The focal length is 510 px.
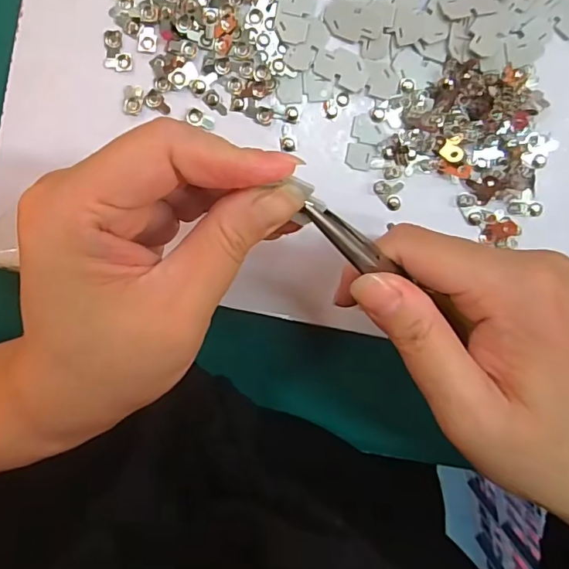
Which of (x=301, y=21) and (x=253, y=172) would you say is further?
(x=301, y=21)

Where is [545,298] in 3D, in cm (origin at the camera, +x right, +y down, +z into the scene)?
(8.3, 0.3, 17.7)

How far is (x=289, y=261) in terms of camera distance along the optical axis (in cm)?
25.4

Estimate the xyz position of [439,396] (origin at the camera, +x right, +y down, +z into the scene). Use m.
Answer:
(0.050, 0.035, 0.183)

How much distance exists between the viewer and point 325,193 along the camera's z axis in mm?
250

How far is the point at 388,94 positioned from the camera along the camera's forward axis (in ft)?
0.779

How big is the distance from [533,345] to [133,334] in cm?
12.6

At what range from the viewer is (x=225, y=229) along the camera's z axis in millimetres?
158

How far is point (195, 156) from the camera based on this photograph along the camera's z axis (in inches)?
5.60

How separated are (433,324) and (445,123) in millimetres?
113

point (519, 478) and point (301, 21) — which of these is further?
point (301, 21)

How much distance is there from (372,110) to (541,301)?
0.379ft

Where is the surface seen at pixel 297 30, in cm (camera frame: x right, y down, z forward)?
(0.6, -11.9, 22.4)

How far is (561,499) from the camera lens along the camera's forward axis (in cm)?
18.9

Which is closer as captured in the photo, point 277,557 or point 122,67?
point 277,557

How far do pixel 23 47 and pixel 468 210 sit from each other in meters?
0.229

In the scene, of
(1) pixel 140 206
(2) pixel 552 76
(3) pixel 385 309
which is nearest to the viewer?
(1) pixel 140 206

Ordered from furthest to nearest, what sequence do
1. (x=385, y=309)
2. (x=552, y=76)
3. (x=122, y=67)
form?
(x=552, y=76) > (x=122, y=67) > (x=385, y=309)

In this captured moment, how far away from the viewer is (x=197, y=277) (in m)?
0.154

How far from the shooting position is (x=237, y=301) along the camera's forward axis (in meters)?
0.259

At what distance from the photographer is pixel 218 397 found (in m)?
0.250

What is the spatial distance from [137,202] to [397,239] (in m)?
0.101

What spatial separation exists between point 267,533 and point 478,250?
0.119 meters
